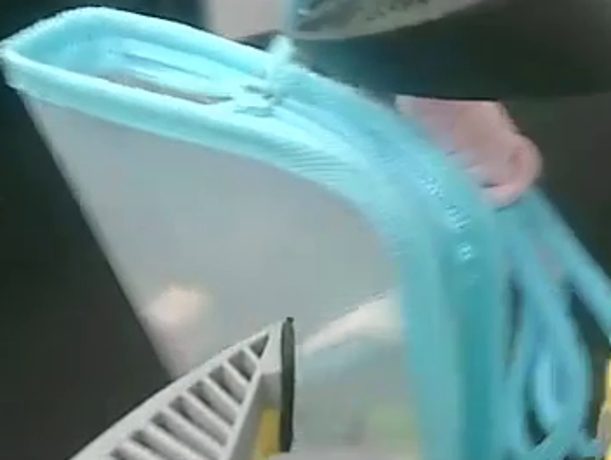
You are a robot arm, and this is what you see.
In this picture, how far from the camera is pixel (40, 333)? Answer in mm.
439
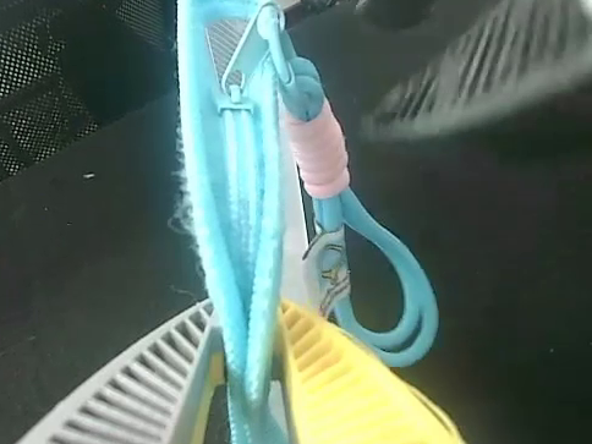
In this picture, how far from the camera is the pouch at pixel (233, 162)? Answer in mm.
135
